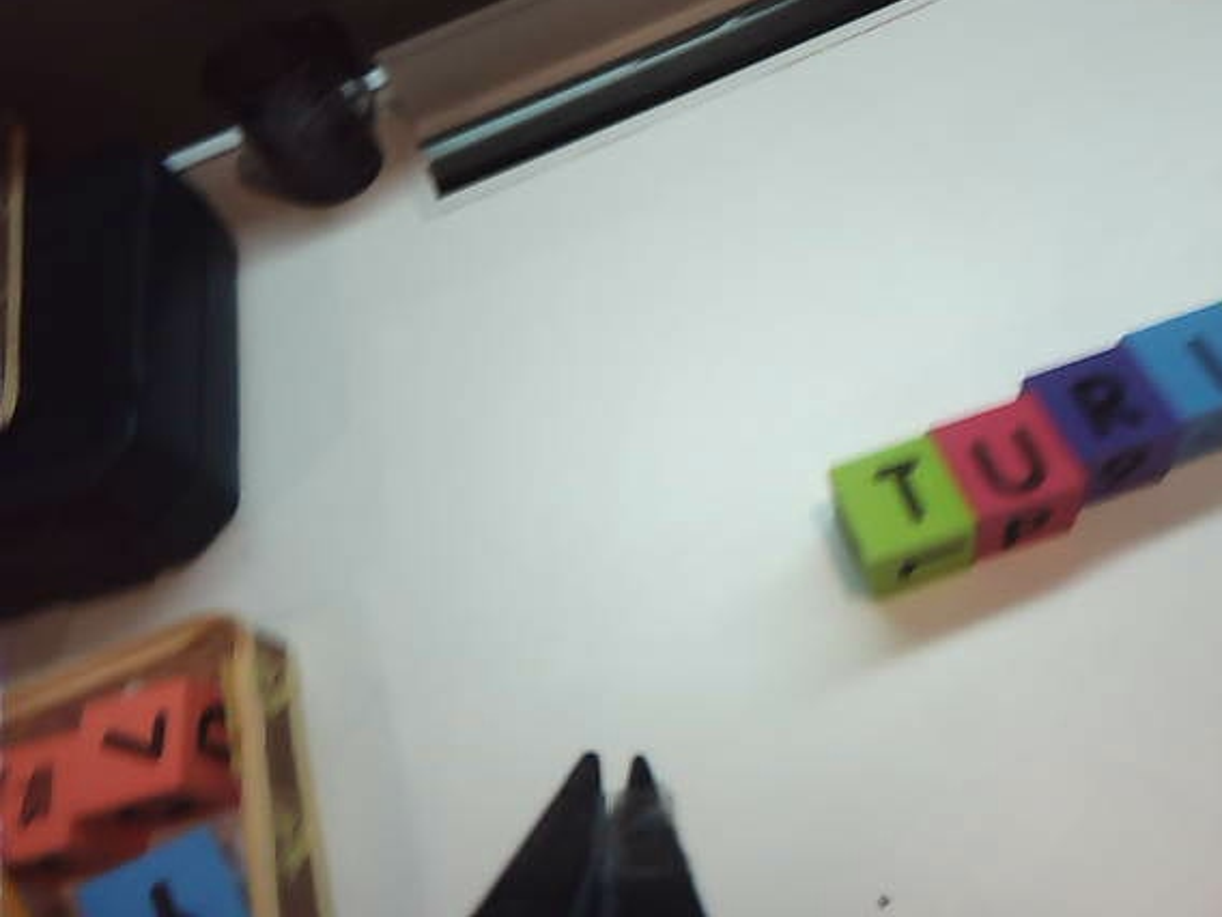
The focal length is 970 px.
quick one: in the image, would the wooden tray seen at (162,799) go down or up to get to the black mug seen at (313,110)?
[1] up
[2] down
1
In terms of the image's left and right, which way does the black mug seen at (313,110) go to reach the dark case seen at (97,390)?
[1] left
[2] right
1
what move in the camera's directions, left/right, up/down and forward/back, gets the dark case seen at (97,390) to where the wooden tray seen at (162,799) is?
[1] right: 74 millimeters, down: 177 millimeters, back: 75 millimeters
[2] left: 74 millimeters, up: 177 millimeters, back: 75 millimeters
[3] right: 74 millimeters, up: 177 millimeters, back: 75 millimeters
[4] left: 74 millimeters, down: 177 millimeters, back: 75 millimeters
1
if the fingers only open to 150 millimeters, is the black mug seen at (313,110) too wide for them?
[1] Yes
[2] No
2
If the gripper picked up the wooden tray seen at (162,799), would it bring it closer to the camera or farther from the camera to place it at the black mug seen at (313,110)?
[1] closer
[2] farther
2
